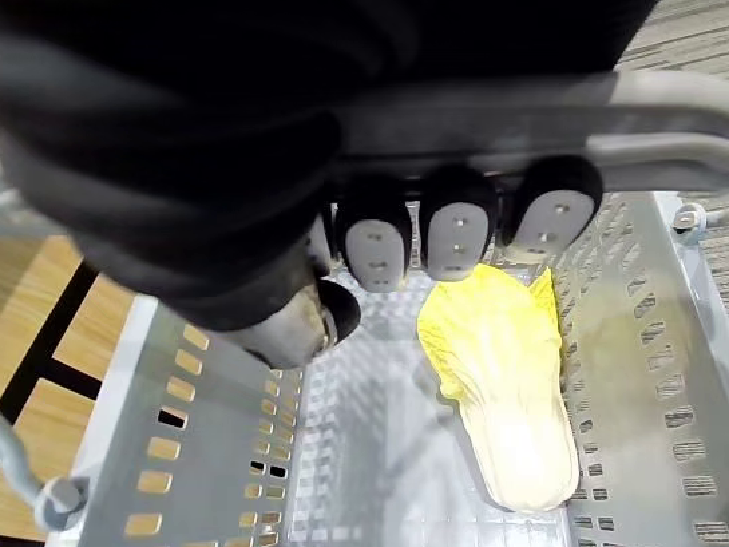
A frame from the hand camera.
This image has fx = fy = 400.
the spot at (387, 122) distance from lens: 6.5 cm
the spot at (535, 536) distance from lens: 25.6 cm
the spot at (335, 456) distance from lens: 32.2 cm
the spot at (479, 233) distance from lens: 7.9 cm
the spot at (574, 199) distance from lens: 7.1 cm
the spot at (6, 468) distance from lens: 13.0 cm
